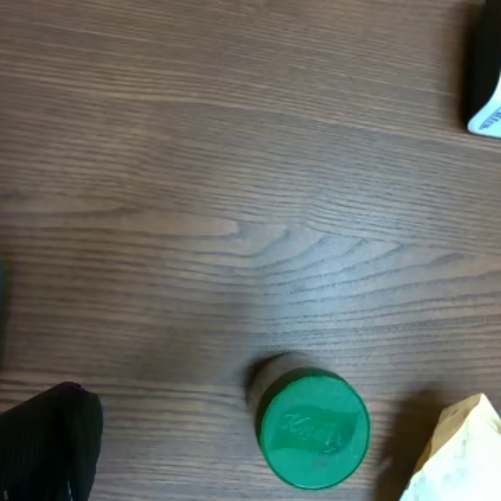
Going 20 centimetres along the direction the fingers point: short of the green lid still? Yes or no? No.
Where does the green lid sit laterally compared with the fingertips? 0.4 centimetres to the right.
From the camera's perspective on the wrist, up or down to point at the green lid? Down.
